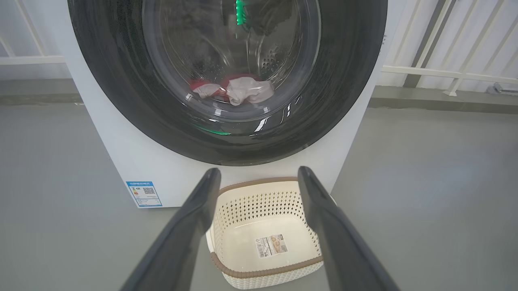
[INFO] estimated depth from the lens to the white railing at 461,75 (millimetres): 1300
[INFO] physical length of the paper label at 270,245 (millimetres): 83
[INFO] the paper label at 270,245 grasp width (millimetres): 52
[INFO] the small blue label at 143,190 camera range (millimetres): 551
